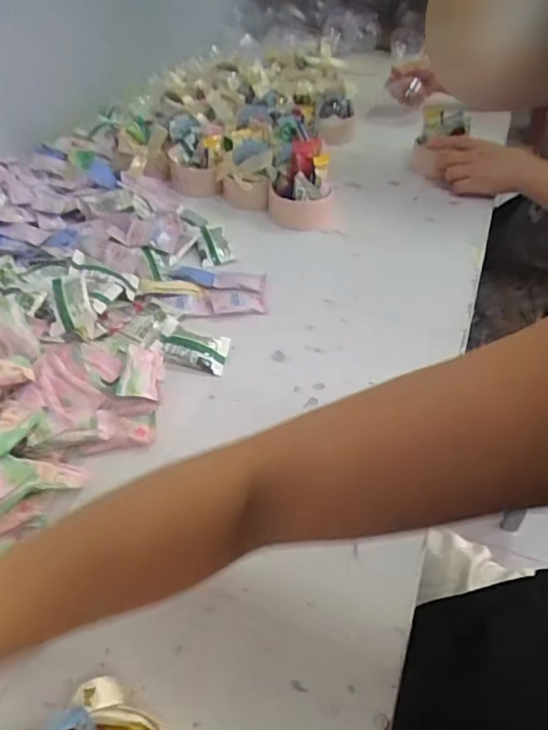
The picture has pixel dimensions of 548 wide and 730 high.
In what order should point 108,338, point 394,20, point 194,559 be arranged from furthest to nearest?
1. point 394,20
2. point 108,338
3. point 194,559

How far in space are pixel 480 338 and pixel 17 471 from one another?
0.765m

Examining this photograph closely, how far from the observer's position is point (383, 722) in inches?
13.51

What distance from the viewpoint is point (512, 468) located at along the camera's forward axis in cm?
27.5

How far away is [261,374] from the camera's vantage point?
566 millimetres

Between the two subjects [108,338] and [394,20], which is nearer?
[108,338]

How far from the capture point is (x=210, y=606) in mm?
391

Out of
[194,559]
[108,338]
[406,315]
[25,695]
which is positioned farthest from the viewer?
[406,315]

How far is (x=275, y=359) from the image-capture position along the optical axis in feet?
1.914

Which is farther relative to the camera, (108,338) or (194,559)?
(108,338)

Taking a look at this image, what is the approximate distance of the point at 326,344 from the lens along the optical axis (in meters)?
0.601

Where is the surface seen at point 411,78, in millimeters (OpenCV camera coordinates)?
(249, -519, 1037)

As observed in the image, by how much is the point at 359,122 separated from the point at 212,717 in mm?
916

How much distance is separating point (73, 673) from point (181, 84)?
88.0 cm

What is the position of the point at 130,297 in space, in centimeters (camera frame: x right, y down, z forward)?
(-15.9, -7.5, 63.4)

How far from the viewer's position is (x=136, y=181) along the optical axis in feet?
2.638

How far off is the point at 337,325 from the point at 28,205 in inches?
17.19

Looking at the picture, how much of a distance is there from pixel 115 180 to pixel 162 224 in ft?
0.512

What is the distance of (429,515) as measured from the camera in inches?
11.81

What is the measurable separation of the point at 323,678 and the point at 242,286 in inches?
16.55

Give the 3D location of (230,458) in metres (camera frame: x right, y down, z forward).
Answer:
(-0.024, 0.051, 0.315)

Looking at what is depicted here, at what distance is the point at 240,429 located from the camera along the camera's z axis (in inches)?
20.10
